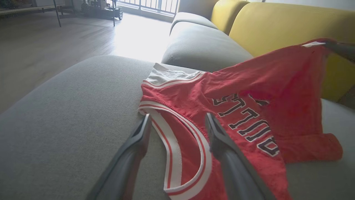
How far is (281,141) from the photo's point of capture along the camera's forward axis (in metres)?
0.220

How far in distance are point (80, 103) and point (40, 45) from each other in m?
1.526

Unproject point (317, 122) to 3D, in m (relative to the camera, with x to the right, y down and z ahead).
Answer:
(0.267, 0.032, 0.248)

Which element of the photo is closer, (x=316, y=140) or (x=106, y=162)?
(x=106, y=162)

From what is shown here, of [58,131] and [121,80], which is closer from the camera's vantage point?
[58,131]

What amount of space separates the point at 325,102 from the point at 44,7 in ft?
9.529

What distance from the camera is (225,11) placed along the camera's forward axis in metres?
1.659

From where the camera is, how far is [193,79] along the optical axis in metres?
0.323

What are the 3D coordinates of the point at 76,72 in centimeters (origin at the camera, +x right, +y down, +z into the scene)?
(-24.6, -8.3, 32.4)

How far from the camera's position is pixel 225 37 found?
1112mm

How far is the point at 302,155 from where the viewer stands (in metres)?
0.217

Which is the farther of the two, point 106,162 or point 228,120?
point 228,120

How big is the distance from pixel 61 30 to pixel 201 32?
1.666 meters

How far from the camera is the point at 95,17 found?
7.547 feet

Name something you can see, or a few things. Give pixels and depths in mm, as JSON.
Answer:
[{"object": "banded neckline", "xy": [205, 155], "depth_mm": 185}, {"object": "yellow backrest", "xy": [277, 25], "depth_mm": 776}]

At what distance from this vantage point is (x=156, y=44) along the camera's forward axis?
71.71 inches

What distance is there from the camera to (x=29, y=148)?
0.537 ft

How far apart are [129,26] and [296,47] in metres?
2.621
